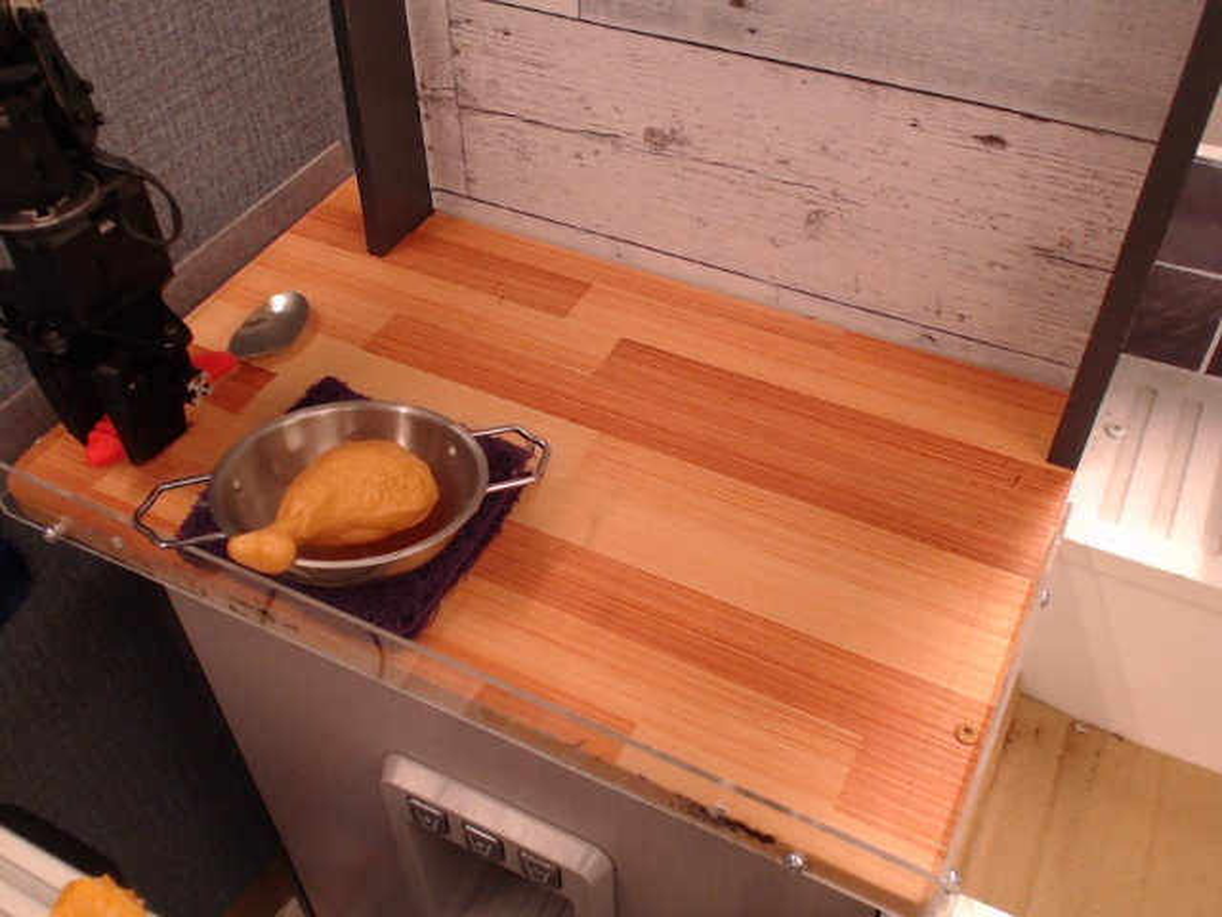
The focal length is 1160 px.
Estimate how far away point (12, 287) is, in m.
0.440
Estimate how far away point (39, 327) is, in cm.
44.4
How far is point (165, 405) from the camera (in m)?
0.458
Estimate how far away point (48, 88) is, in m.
0.369
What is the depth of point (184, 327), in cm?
41.6
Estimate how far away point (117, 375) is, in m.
0.423
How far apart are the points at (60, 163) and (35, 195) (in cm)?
1.4
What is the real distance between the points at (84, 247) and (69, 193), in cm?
2.1
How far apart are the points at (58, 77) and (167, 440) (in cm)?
14.6
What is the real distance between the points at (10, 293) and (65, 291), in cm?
4.6
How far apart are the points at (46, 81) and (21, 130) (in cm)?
1.9
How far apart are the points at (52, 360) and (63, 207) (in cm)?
7.4
